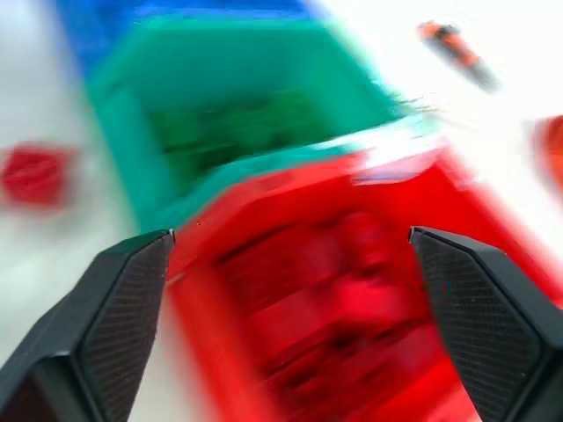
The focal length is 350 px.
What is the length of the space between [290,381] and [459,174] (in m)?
0.146

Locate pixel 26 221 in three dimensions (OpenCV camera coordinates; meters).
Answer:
(-0.136, 0.006, 0.186)

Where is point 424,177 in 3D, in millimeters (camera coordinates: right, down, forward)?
(88, -20, 206)

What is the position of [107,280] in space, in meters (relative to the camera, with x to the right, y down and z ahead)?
(-0.033, 0.014, 0.067)

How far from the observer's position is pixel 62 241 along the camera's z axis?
0.606ft

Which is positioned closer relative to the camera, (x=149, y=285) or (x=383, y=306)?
(x=149, y=285)

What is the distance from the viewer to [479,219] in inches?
7.58

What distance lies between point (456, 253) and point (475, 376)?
27mm

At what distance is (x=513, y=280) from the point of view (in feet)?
0.224

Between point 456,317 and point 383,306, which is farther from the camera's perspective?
point 383,306

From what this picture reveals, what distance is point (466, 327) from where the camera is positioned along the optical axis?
7.6 centimetres

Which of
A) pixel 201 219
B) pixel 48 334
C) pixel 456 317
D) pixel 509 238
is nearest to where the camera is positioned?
pixel 48 334

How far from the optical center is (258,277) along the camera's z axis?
174mm

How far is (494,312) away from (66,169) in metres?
0.215

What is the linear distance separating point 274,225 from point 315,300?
0.043 m

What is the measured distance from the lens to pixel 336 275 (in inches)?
7.25

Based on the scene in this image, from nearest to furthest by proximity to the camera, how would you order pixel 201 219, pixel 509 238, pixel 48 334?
pixel 48 334 → pixel 201 219 → pixel 509 238

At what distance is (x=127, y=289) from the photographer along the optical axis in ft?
0.229

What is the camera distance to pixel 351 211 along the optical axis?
0.671ft

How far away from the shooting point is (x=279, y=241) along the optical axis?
0.609 feet

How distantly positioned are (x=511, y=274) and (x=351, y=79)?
20.0 centimetres

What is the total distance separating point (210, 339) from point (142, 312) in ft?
0.246

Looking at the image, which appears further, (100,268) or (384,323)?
(384,323)
